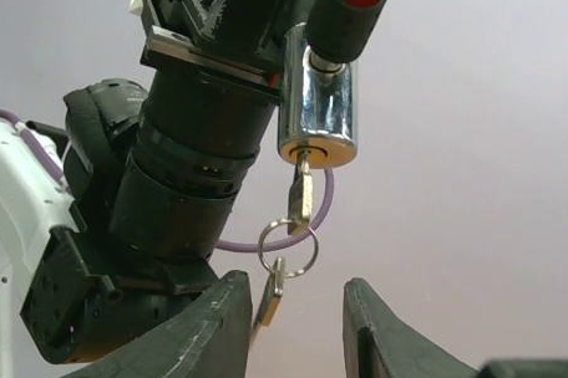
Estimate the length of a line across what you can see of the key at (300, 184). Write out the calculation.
Physical size ≈ 2.4 cm
Endpoints: (298, 232), (302, 152)
Size in the image = √((302 − 298)² + (232 − 152)²) = 80 px
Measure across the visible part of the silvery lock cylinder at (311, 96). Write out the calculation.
Physical size ≈ 2.0 cm
Endpoints: (283, 96), (353, 96)
Size in the image = 353 − 283 = 70 px
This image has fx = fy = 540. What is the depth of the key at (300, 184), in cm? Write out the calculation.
Distance = focal length × physical size ÷ size in the image = 540 × 2.4 ÷ 80 = 16.2 cm
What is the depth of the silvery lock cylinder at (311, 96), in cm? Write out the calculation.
Distance = focal length × physical size ÷ size in the image = 540 × 2.0 ÷ 70 = 15.4 cm
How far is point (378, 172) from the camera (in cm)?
68.1
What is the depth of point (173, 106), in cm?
22.5
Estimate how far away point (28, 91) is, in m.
0.60
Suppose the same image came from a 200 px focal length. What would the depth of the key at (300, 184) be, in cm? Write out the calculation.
Distance = focal length × physical size ÷ size in the image = 200 × 2.4 ÷ 80 = 6.0 cm
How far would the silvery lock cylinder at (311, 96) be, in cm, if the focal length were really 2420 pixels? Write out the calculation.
Distance = focal length × physical size ÷ size in the image = 2420 × 2.0 ÷ 70 = 69.1 cm
